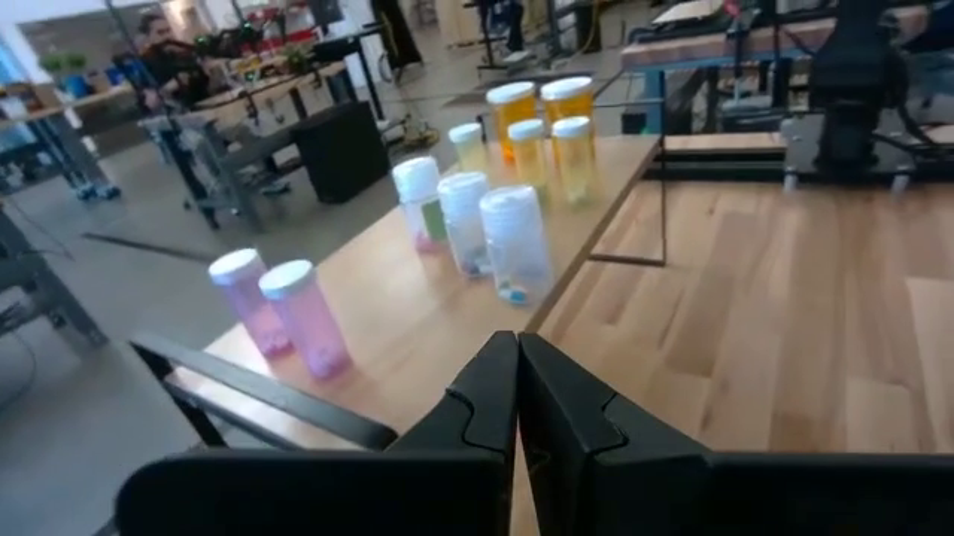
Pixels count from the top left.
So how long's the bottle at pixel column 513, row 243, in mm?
67 millimeters

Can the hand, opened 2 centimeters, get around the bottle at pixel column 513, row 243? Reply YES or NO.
NO

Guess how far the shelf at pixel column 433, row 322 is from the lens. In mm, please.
280 millimeters

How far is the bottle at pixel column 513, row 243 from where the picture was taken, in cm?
26.7 centimeters

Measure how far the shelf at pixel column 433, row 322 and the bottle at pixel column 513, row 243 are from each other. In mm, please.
65 millimeters

